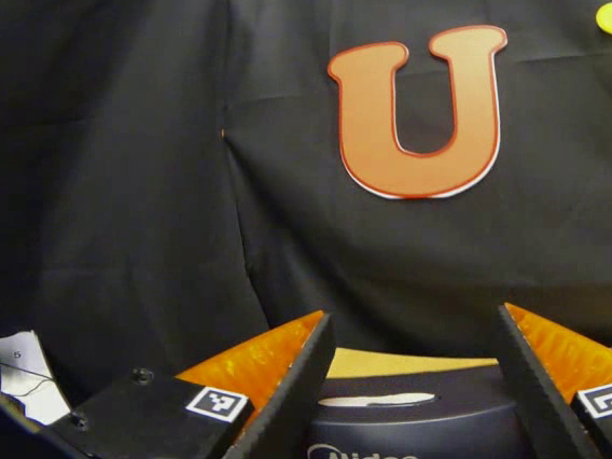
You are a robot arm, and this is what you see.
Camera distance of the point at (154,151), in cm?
60.3 centimeters
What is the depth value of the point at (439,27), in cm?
37.3 centimeters
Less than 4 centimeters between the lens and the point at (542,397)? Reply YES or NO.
NO
